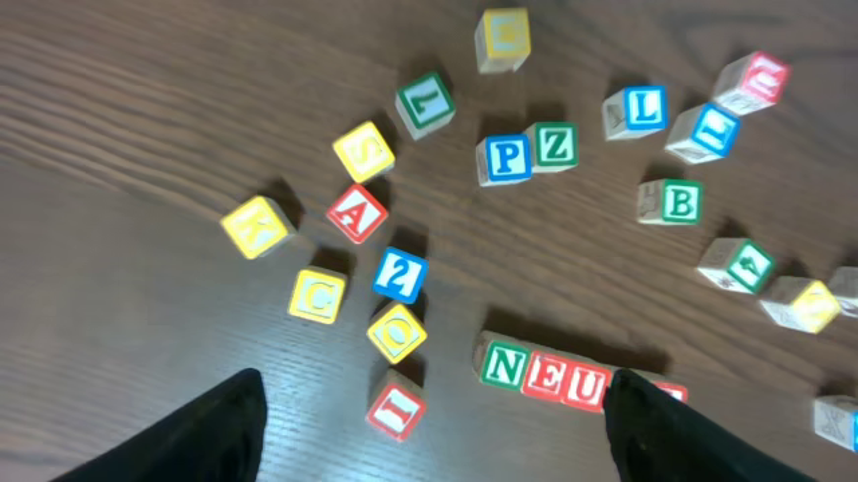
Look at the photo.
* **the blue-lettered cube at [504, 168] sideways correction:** right 0.049m
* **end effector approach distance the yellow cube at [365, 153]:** 0.206m
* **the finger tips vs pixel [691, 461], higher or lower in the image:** higher
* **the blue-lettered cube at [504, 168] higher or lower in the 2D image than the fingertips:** higher
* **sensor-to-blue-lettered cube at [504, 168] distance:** 0.290m
